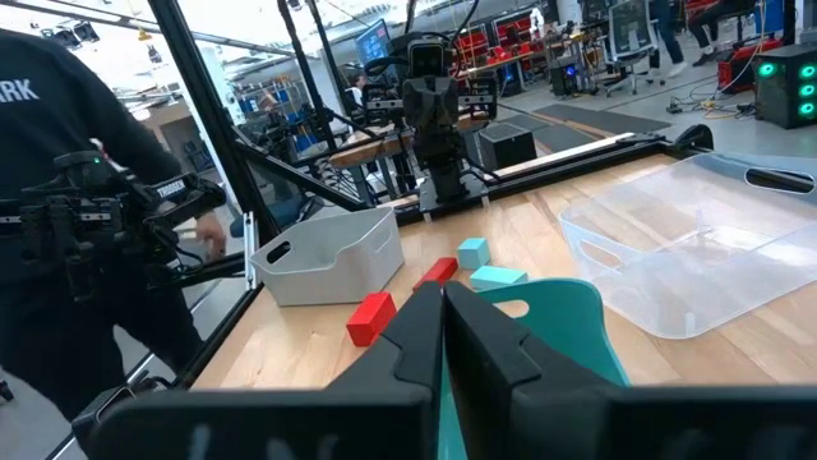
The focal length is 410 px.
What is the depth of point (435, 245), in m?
0.618
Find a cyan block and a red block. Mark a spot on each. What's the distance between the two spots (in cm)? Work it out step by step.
Cyan block: at (472, 251), depth ~ 50.5 cm
Red block: at (375, 312), depth ~ 43.4 cm
Difference across the image ~ 13.0 cm
Depth difference = 50.5 - 43.4 = 7.1 cm
Straight-line distance = sqrt(difference across the image**2 + depth difference**2) = sqrt(13.0**2 + 7.1**2) = 14.8 cm
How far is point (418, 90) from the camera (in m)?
0.547
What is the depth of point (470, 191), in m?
0.724
